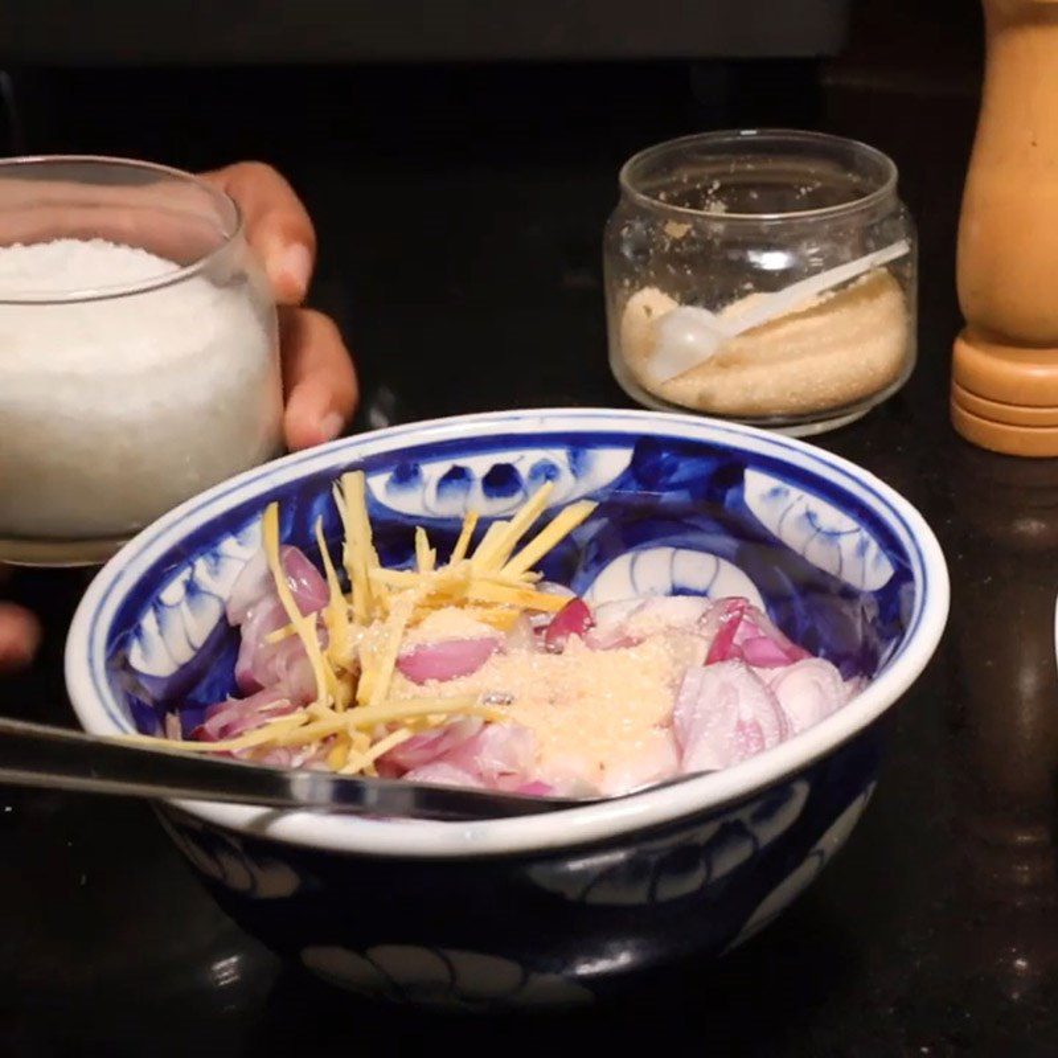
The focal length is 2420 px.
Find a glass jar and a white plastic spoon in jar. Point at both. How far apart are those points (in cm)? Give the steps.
Glass jar: pixel (750, 273), depth ≈ 67.8 cm
White plastic spoon in jar: pixel (763, 308), depth ≈ 67.0 cm
Difference in the image plane ≈ 1.1 cm
Depth difference = 67.8 - 67.0 = 0.8 cm
Total distance = √(difference in the image plane² + depth difference²) = √(1.1² + 0.8²) = 1.4 cm
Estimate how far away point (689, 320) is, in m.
0.677
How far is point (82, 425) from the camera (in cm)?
56.4
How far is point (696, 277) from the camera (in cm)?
68.5
